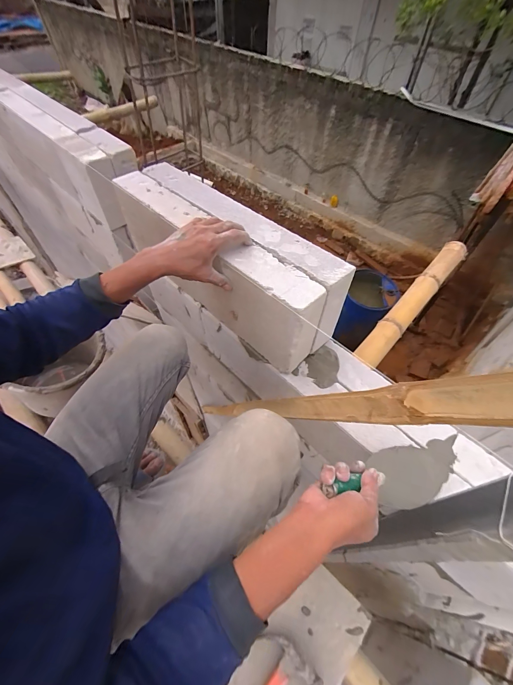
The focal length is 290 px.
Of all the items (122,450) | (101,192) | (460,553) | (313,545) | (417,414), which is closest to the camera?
(417,414)

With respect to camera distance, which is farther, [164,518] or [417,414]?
[164,518]

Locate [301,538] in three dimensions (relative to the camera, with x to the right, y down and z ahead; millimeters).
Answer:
(52, 224, 331)

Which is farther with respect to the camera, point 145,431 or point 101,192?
point 101,192

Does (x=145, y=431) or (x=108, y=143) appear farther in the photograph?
(x=108, y=143)

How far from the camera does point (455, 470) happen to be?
0.51 meters

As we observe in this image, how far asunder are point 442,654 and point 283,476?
904mm

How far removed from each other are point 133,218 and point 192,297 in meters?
0.24

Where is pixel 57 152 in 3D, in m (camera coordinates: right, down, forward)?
(-0.590, -0.565, 0.859)

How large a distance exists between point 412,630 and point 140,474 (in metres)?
1.00

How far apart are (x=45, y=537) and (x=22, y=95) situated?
4.952ft

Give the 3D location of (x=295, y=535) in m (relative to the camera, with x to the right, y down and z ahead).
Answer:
(0.045, 0.223, 0.335)

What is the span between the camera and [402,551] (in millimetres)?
486

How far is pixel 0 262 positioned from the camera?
47.60 inches

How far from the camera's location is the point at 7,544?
0.19m

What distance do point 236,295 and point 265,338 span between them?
10.3 cm

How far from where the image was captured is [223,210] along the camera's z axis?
0.62 meters

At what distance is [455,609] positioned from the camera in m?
0.64

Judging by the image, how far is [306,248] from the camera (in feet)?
1.79

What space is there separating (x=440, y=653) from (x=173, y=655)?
3.121 ft

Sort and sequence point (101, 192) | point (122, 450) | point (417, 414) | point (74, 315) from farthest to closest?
point (101, 192) → point (122, 450) → point (74, 315) → point (417, 414)

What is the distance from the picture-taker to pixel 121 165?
0.82 meters

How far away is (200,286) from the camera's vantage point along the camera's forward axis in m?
0.69
